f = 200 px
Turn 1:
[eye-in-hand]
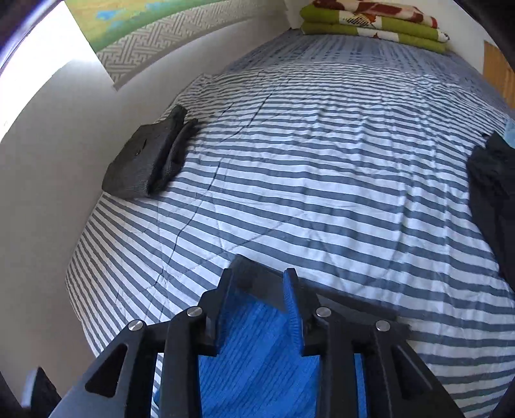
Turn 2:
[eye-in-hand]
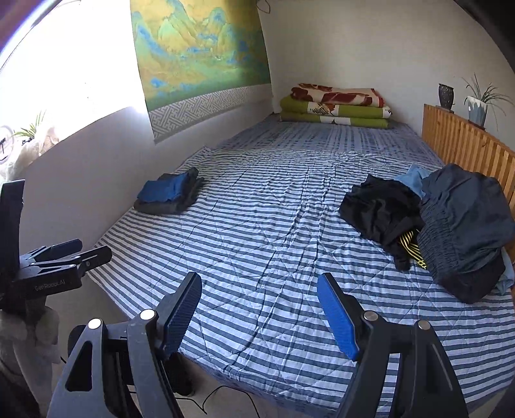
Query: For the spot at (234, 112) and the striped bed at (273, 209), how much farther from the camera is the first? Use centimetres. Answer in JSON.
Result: {"answer_cm": 74.1}
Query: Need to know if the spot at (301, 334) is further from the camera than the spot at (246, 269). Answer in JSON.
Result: {"answer": false}
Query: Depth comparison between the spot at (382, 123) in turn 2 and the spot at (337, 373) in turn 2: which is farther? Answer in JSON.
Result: {"answer": "spot at (382, 123) in turn 2"}
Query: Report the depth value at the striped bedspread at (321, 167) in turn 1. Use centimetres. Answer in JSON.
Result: {"answer_cm": 24.9}
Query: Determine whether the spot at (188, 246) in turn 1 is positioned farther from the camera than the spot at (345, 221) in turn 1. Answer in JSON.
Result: {"answer": true}
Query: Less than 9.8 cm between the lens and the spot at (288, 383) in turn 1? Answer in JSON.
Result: {"answer": false}
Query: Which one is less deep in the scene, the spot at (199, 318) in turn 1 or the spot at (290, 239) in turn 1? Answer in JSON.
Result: {"answer": "spot at (199, 318) in turn 1"}
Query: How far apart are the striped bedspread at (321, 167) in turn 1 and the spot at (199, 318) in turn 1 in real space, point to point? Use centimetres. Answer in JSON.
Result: {"answer_cm": 23.6}
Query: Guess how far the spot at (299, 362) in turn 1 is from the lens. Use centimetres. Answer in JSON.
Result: {"answer_cm": 14.8}
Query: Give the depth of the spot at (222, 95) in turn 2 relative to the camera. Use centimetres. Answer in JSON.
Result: {"answer_cm": 109.4}
